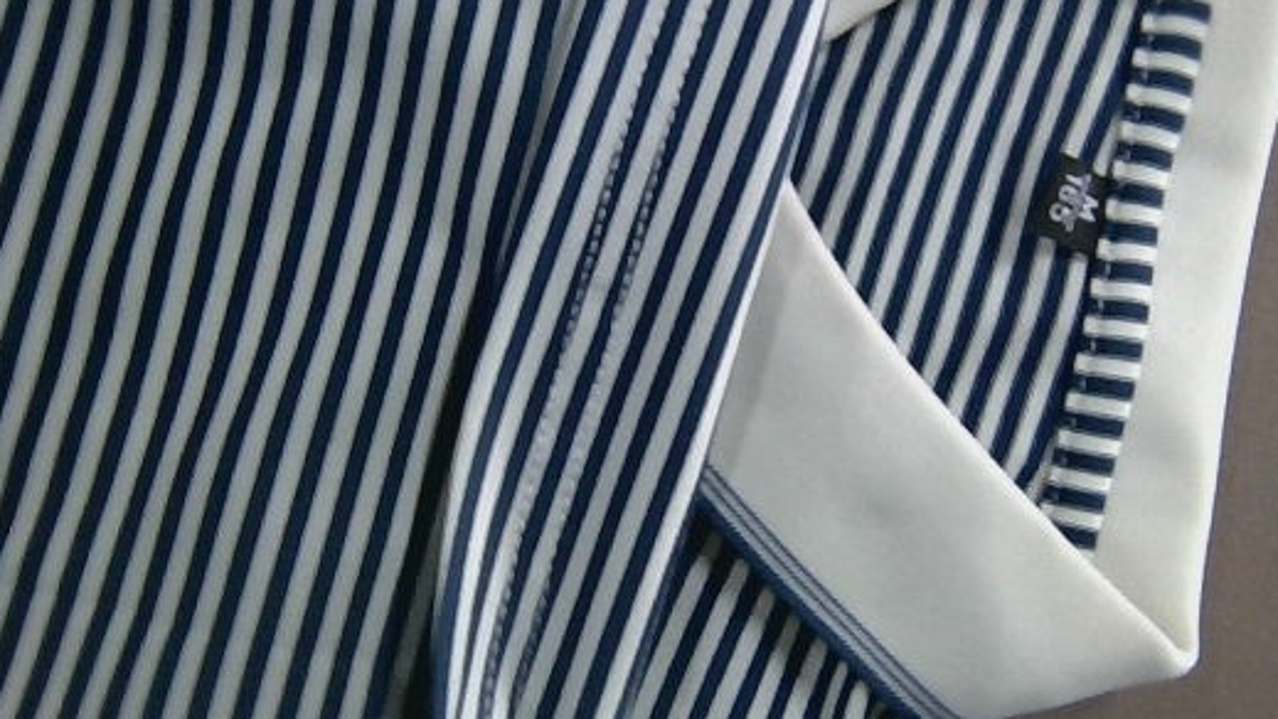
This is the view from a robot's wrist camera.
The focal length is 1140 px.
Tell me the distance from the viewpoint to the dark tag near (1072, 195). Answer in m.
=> The depth is 0.195 meters.
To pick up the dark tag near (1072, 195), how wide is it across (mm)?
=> roughly 13 millimeters
